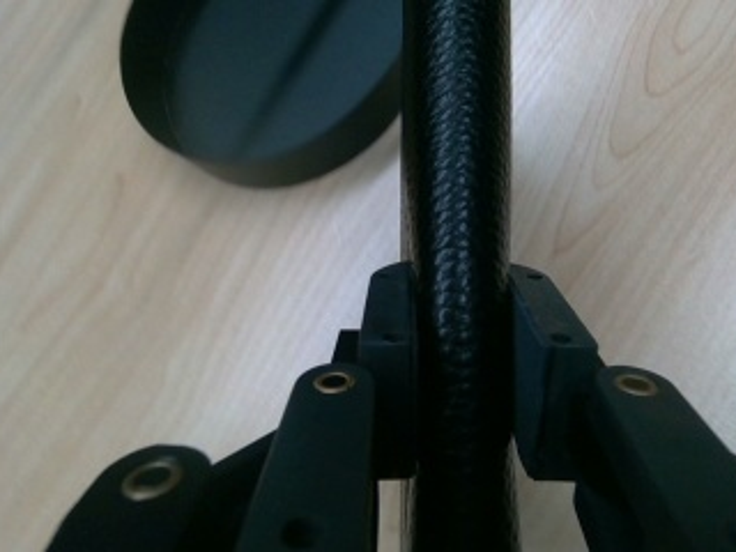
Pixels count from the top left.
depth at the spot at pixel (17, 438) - 26.9cm
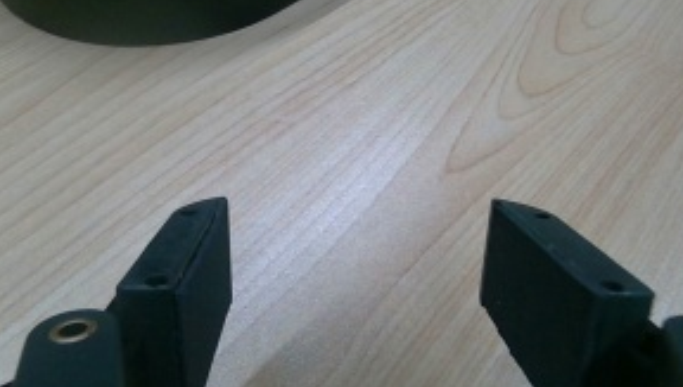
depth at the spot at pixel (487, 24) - 20.2cm
